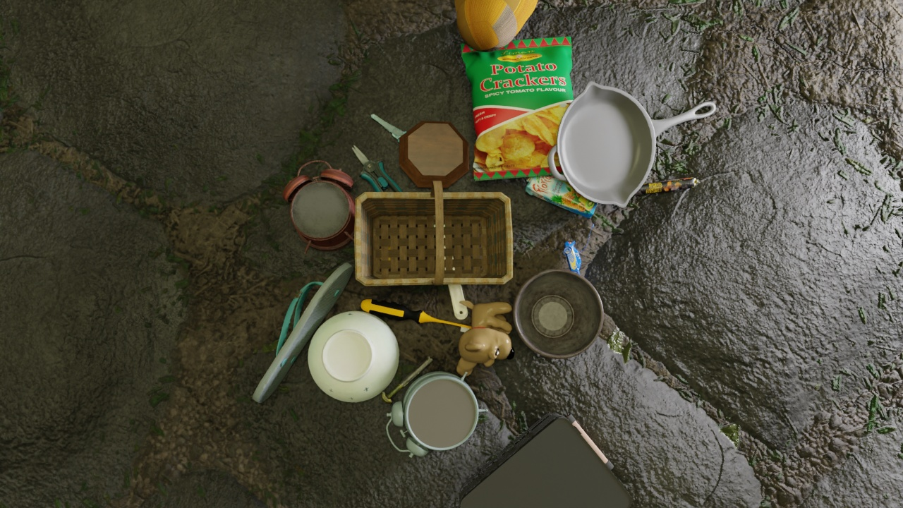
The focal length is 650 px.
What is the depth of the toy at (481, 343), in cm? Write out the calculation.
Edge pixels: (466, 300), (466, 375)
Real size ~ 12.3 cm
Size in pixels = 375 - 300 = 75 px
Depth = focal length * real size / size in pixels = 650 * 12.3 / 75 = 106.6 cm
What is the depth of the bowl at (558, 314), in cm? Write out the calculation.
Edge pixels: (513, 313), (603, 313)
Real size ~ 15.0 cm
Size in pixels = 603 - 513 = 90 px
Depth = focal length * real size / size in pixels = 650 * 15.0 / 90 = 108.3 cm
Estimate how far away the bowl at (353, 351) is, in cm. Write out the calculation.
Edge pixels: (307, 358), (399, 357)
Real size ~ 15.1 cm
Size in pixels = sqrt((399 - 307)**2 + (358 - 357)**2) = 92 px
Depth = focal length * real size / size in pixels = 650 * 15.1 / 92 = 106.7 cm
